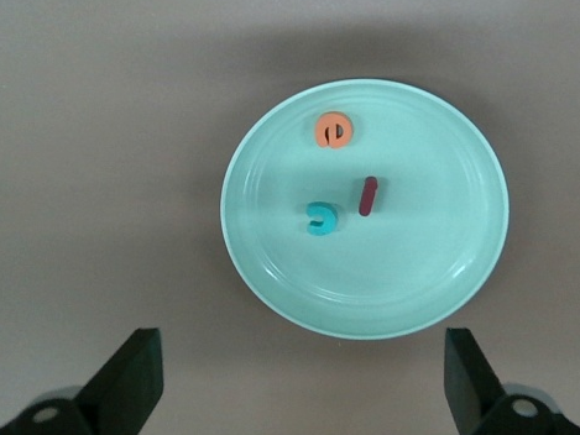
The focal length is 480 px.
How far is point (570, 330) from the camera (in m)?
0.381
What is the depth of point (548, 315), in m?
0.378
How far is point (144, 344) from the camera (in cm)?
13.7
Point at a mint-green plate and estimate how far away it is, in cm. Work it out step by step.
Position in the image: (398, 268)
Edge pixels: (221, 208), (507, 208)
Span in pixels = 507 − 221 = 286 px
Real span ≈ 19.5 cm
Depth = focal length × real span / span in pixels = 480 × 19.5 / 286 = 32.7 cm
